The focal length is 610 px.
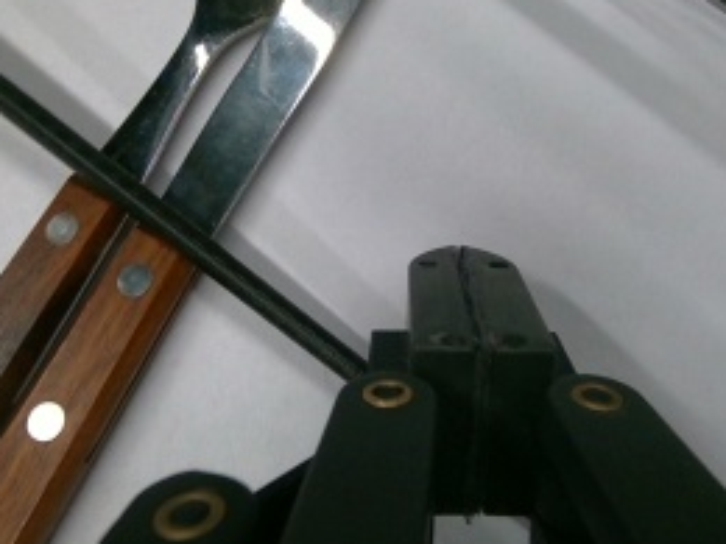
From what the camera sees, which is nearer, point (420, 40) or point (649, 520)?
point (649, 520)

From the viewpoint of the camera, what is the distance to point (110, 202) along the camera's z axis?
0.115 m

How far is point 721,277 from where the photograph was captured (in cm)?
10.8

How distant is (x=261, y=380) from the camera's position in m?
0.112

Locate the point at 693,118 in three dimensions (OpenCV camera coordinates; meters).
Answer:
(0.067, -0.031, 0.117)

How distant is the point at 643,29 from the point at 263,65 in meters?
0.080

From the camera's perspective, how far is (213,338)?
0.115 m

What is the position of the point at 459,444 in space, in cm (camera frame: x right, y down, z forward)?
(1.2, 2.1, 7.5)

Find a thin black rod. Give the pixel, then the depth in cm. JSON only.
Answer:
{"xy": [82, 160], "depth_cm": 11.7}

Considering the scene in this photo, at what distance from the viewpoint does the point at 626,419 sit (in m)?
0.064

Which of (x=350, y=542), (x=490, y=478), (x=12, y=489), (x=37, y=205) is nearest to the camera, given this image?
(x=350, y=542)

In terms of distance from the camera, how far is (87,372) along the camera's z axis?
0.344 ft

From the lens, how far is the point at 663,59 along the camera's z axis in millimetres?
121

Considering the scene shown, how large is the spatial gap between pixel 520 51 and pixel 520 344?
77mm

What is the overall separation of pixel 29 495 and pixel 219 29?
0.095 m

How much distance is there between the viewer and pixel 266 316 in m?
0.112

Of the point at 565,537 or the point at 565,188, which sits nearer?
the point at 565,537

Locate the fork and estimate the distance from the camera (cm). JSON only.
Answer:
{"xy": [208, 12], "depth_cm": 13.1}

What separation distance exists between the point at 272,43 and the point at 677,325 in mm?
97
